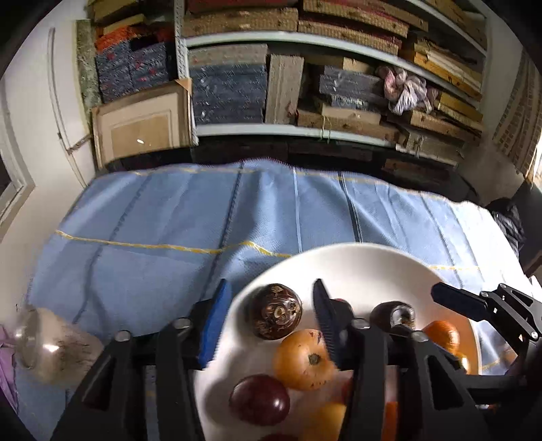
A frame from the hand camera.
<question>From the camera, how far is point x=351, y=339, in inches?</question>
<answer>2.8 inches</answer>
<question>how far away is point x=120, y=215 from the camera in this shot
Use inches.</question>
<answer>9.9 inches</answer>
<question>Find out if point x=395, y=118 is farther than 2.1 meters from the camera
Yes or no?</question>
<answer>No</answer>
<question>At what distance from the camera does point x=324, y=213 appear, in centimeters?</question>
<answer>26.4 centimeters</answer>
